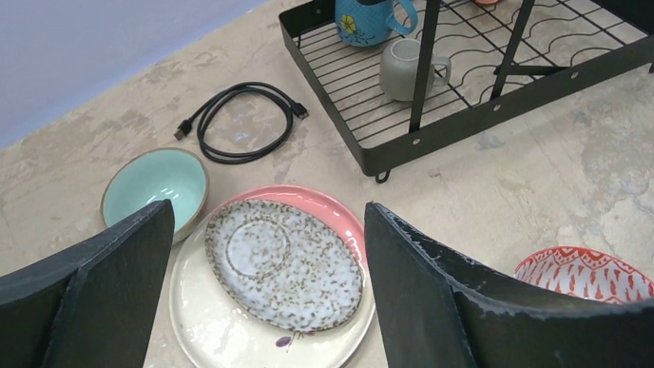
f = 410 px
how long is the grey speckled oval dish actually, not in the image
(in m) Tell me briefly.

Roughly 0.17m.

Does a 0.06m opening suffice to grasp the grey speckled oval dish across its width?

No.

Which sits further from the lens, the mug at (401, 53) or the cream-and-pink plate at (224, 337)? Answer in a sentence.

The mug is further away.

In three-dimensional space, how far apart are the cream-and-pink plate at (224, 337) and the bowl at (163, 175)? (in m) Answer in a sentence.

I'd say 0.19m.

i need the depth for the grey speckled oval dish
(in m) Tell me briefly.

0.41m from the camera.

